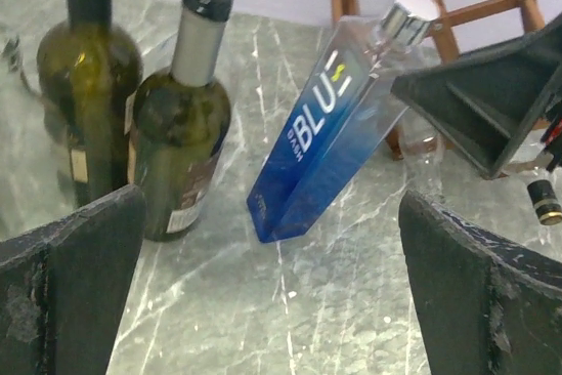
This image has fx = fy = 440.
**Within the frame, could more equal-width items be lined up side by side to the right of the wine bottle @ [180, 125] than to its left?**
Yes.

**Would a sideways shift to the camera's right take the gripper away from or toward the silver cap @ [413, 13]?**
Toward.

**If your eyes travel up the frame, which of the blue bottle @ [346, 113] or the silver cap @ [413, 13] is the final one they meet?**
The silver cap.

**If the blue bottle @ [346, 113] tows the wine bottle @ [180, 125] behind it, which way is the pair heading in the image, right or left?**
Right.

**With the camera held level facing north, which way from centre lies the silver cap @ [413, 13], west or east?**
East.

